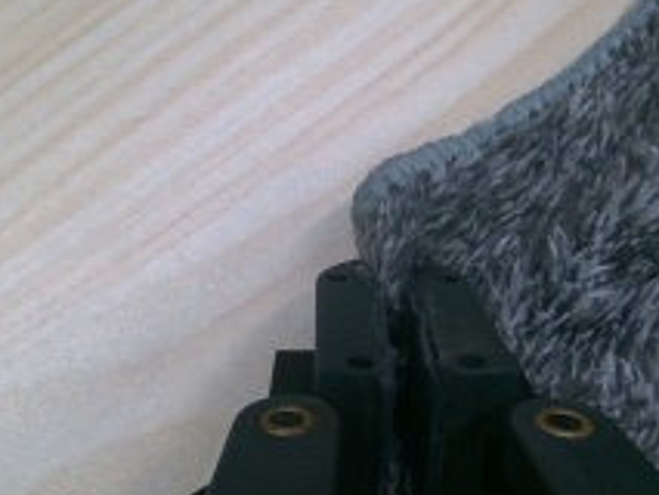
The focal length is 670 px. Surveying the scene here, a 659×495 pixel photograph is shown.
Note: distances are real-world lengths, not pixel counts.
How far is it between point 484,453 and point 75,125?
0.10 m

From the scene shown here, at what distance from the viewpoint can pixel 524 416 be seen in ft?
0.24

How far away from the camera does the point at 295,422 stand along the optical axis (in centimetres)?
7.3

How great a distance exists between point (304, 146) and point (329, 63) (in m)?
0.02

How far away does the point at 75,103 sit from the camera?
13.7 centimetres

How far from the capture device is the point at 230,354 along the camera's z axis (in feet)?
0.38

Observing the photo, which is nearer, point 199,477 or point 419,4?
point 199,477

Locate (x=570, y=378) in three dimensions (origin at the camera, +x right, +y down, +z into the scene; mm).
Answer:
(35, 19, 97)

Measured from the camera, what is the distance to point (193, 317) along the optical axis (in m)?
0.12

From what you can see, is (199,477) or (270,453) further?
(199,477)

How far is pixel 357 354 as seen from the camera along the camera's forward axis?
0.263 feet

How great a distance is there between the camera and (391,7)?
0.15 m

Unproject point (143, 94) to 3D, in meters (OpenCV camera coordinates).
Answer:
(-0.038, -0.031, 0.138)

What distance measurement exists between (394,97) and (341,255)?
0.04 metres

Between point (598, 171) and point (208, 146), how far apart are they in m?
0.07

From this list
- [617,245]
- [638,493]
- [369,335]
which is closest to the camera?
[638,493]

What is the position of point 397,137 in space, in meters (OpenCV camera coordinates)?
(0.013, -0.021, 0.132)

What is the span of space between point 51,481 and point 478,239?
8.0 centimetres

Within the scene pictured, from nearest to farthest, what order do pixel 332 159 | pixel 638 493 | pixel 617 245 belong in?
1. pixel 638 493
2. pixel 617 245
3. pixel 332 159

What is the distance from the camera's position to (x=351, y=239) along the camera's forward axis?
108 mm

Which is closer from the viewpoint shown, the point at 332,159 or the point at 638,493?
the point at 638,493

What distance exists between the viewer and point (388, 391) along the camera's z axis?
0.269 feet

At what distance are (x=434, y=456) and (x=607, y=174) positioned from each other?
0.06 meters
